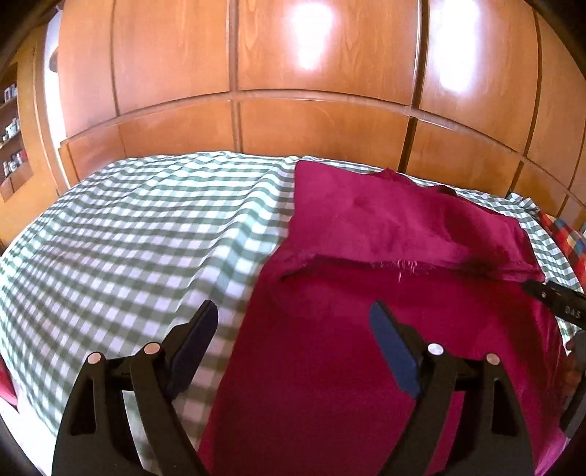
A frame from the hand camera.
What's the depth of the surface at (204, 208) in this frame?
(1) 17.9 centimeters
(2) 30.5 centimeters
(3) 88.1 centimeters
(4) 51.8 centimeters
(2)
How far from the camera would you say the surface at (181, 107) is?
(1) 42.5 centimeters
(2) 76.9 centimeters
(1)
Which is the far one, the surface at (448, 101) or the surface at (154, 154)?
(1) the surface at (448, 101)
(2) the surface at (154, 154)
(2)
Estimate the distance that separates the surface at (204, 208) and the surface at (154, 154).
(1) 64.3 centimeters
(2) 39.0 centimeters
(2)
